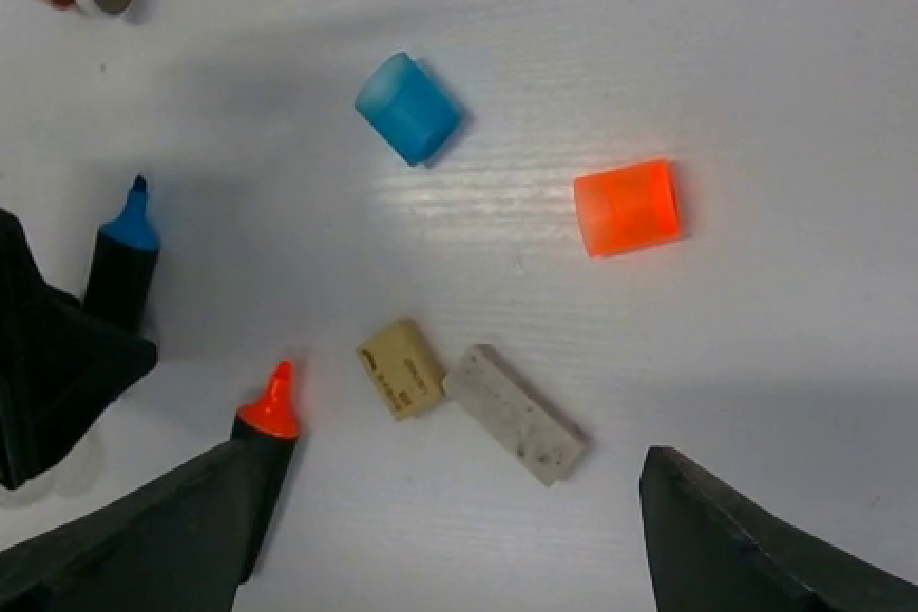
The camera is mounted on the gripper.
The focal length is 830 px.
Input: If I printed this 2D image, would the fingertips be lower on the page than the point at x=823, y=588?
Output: no
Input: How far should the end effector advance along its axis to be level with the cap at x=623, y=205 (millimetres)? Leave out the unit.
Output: 129
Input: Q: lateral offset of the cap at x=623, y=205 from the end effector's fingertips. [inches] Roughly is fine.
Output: 2 right
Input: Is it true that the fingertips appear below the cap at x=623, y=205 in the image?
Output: yes
